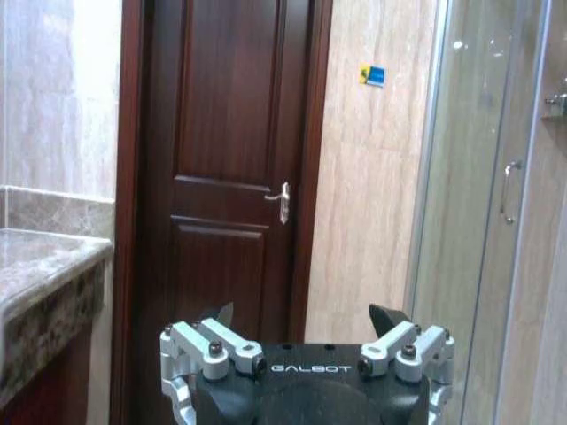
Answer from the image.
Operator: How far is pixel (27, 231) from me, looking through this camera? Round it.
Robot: 1.1 meters
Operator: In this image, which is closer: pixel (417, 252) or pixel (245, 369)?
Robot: pixel (245, 369)
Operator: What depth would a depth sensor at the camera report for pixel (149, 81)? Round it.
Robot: 1.2 meters
